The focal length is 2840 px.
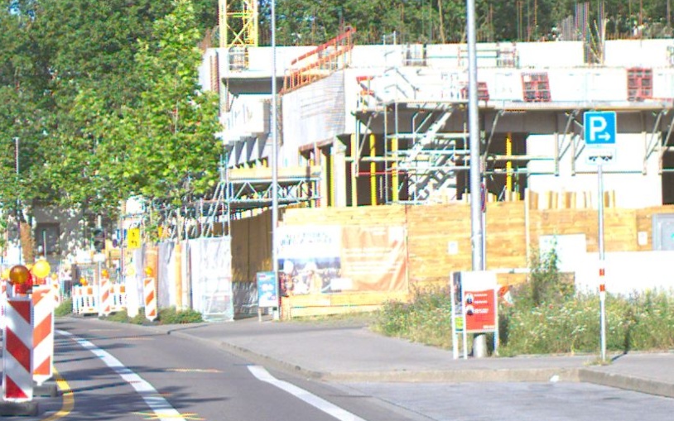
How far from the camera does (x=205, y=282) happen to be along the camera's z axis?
78254mm

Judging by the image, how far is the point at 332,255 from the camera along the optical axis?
236 feet

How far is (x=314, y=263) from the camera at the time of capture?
7192 cm

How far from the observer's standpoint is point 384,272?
7200 centimetres

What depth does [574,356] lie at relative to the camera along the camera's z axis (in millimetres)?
39318

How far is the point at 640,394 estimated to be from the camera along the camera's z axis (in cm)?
3197

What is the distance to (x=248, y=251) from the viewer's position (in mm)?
76773

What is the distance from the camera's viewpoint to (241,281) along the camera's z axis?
76428 millimetres
